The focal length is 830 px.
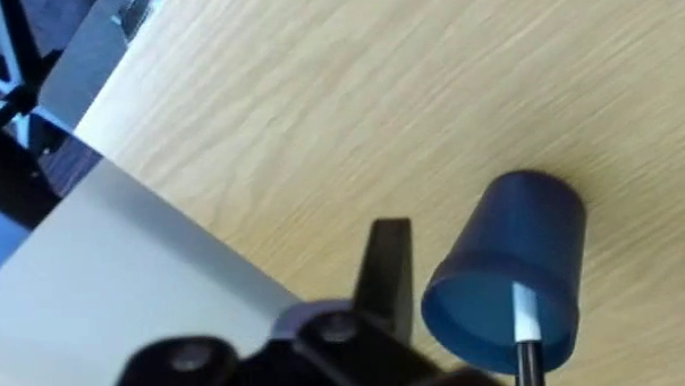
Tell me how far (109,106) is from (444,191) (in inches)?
8.23

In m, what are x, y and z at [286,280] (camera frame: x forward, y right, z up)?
(0.581, -0.036, -0.059)

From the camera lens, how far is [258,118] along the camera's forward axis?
481 millimetres

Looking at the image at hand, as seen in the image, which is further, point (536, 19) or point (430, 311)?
point (430, 311)

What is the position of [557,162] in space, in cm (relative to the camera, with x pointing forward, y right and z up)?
(41.6, 11.0, 1.5)

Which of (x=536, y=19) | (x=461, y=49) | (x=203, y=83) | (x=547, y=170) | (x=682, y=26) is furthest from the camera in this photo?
(x=203, y=83)

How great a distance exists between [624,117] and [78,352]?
48.4 cm

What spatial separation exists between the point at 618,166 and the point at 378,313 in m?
0.31

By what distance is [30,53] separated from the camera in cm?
153.6

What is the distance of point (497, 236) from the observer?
15.14 inches

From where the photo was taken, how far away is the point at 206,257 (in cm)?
76.8

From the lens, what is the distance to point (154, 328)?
28.58 inches

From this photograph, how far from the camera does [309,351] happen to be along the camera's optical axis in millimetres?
115

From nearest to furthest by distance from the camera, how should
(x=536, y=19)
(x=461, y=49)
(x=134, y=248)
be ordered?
(x=536, y=19) → (x=461, y=49) → (x=134, y=248)

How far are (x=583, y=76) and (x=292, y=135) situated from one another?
176mm

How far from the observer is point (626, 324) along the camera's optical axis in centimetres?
47.9

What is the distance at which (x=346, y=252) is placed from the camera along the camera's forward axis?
0.54 metres

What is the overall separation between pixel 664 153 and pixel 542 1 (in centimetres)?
9.9

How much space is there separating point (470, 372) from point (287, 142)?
0.39 m

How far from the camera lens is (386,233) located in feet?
0.48

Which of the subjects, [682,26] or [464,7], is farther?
[464,7]

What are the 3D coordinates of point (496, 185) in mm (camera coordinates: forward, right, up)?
(430, 80, 4)
